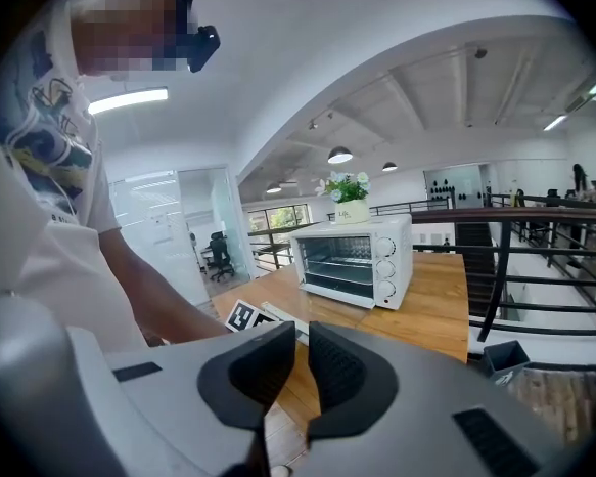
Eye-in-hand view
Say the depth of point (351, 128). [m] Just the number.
3.75
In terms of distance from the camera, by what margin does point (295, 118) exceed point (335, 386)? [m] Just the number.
1.45
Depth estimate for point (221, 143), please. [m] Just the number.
2.70
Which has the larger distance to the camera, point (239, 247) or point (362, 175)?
point (239, 247)
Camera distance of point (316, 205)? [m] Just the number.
6.27
